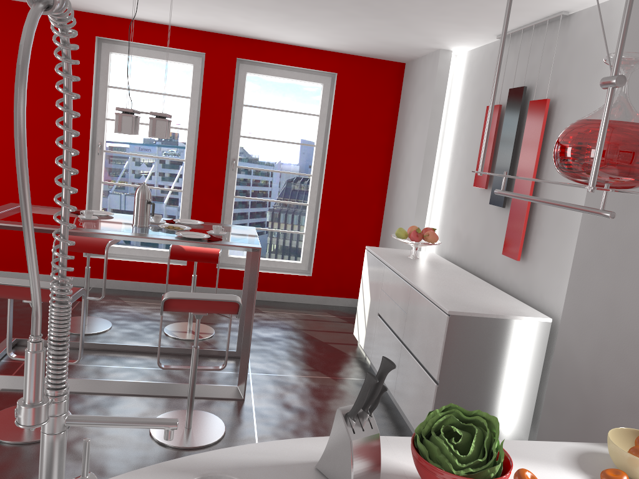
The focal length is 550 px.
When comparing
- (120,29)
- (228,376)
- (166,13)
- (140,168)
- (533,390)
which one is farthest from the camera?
(140,168)

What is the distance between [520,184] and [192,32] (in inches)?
135

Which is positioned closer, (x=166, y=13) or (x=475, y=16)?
(x=475, y=16)

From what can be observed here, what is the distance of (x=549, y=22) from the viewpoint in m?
3.42

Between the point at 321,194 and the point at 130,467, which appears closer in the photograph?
the point at 130,467

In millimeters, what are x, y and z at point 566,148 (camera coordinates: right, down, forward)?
(498, -184, 1115)

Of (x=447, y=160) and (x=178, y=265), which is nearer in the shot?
(x=447, y=160)

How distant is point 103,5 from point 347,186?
277 centimetres

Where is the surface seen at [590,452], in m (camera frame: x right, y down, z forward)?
(0.78, 0.61, 1.58)

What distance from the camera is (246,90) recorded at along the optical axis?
5553mm

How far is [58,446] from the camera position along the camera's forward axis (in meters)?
0.93

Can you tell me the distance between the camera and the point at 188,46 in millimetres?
5273

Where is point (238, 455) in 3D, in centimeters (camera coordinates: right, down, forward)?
(-20, 53, 134)

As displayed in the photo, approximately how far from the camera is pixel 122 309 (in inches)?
196

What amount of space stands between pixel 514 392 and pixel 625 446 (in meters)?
1.55

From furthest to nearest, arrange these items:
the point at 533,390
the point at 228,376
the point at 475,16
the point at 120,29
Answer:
1. the point at 120,29
2. the point at 228,376
3. the point at 475,16
4. the point at 533,390

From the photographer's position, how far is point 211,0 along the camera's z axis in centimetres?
404

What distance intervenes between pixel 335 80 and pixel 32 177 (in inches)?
121

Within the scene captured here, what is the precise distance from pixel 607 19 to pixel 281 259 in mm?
3816

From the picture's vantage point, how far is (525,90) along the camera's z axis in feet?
11.8

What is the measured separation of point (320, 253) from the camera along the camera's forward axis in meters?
5.85

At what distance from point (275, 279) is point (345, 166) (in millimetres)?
1382

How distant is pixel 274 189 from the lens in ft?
19.0
